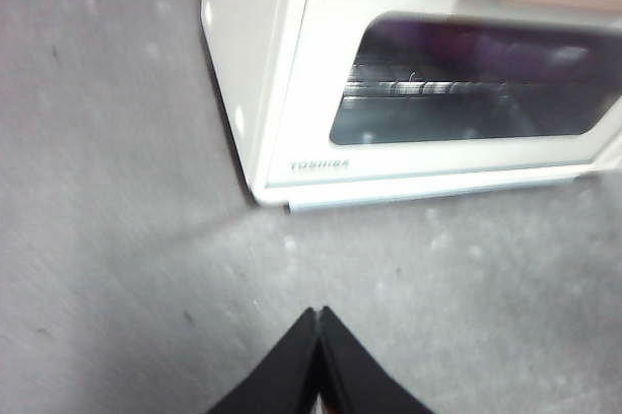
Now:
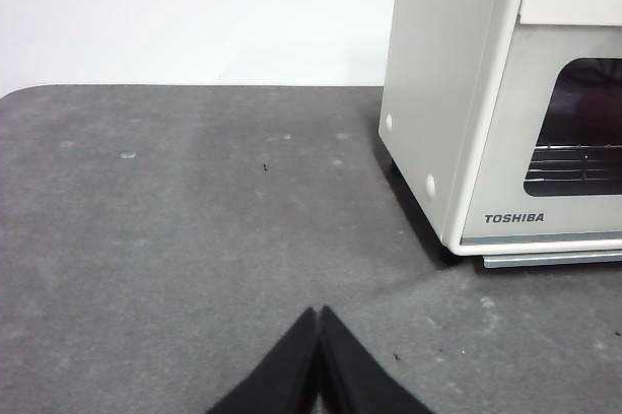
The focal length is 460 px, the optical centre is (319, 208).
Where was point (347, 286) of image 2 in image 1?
[143, 230]
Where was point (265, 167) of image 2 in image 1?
[54, 52]
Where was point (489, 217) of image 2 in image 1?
[295, 164]
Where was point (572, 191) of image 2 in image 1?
[378, 139]
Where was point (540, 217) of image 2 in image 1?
[345, 163]
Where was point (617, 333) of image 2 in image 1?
[398, 270]
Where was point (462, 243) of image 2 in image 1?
[267, 187]
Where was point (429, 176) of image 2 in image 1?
[239, 108]
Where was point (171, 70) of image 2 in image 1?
out of view
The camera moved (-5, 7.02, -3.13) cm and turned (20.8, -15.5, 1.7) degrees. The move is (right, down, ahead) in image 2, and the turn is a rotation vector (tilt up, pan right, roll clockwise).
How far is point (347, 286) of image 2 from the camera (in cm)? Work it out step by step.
Same point in image 1: (143, 230)
Lens distortion: small
With the camera's turn undone = (143, 230) rotated by (-20.8, 15.5, -1.7) degrees = (271, 406)
Disparity in y = 406 − 286 = 120 px
Pixels from centre = 406 − 208 = 198 px
Depth = (focal length × move down − pixels from centre × move ahead) ÷ disparity = (460 × 7.02 − 198 × (-3.13)) ÷ 120 = (3229.2 − (-619.74)) ÷ 120 = 3848.94 ÷ 120 = 32.1 cm
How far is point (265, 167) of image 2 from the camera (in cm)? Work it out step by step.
Same point in image 1: (54, 52)
Lens distortion: small
With the camera's turn undone = (54, 52) rotated by (-20.8, 15.5, -1.7) degrees = (208, 237)
Disparity in y = 237 − 167 = 70 px
Pixels from centre = 237 − 208 = 29 px
Depth = (focal length × move down − pixels from centre × move ahead) ÷ disparity = (460 × 7.02 − 29 × (-3.13)) ÷ 70 = (3229.2 − (-90.77)) ÷ 70 = 3319.97 ÷ 70 = 47.4 cm
